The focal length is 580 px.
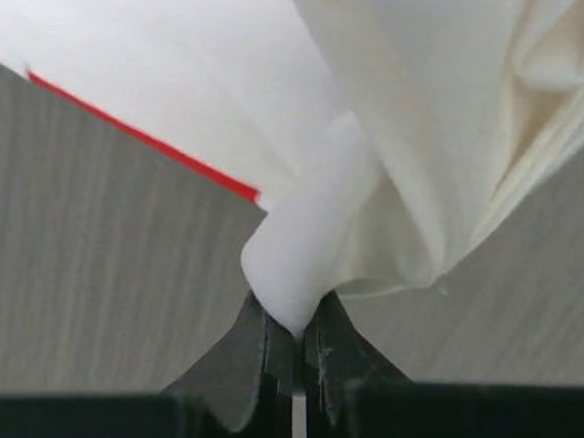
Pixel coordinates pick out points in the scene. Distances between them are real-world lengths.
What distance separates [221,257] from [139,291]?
50mm

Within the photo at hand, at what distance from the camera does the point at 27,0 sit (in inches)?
9.04

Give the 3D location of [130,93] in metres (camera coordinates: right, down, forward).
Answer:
(-0.064, -0.050, 0.232)

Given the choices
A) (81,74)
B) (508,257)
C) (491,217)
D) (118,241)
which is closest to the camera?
(491,217)

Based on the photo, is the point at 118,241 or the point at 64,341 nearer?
the point at 118,241

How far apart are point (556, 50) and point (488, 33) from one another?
1.9 centimetres

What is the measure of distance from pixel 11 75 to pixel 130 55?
2.37 inches

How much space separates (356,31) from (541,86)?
5.9 centimetres

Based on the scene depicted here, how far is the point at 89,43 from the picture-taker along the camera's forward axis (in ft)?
0.753

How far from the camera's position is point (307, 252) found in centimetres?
13.5

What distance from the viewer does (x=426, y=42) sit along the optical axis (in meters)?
0.171

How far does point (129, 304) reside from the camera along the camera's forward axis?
10.96 inches

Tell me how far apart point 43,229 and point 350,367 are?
227 mm

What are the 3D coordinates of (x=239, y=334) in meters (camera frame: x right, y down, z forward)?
(-0.009, 0.021, 0.104)

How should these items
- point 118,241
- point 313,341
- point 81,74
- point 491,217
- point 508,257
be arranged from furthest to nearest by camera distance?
point 118,241 > point 81,74 > point 508,257 > point 491,217 > point 313,341

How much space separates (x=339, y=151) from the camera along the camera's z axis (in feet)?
0.467

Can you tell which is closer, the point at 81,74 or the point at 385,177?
the point at 385,177

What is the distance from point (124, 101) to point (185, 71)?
0.030 meters

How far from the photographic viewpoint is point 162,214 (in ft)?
0.827

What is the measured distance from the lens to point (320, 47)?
18.5 cm

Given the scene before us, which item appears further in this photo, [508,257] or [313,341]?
[508,257]

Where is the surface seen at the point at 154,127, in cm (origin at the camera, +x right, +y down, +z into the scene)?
(-5.5, -3.7, 23.5)

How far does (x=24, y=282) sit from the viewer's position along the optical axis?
11.55 inches
